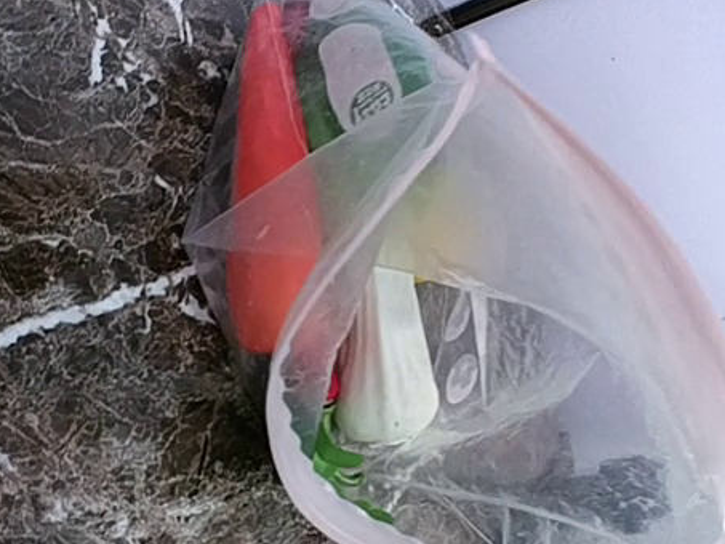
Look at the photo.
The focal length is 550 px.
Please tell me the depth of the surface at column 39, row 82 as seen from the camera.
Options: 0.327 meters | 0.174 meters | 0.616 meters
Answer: 0.174 meters
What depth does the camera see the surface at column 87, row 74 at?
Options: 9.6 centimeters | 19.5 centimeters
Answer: 19.5 centimeters
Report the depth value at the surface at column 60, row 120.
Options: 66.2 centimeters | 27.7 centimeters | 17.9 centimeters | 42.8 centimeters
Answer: 17.9 centimeters
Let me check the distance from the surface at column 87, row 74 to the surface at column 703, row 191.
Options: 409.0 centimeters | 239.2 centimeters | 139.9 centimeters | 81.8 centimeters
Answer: 81.8 centimeters
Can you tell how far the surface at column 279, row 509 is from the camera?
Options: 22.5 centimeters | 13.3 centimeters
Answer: 22.5 centimeters
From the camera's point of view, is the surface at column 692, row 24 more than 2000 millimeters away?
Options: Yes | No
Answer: No
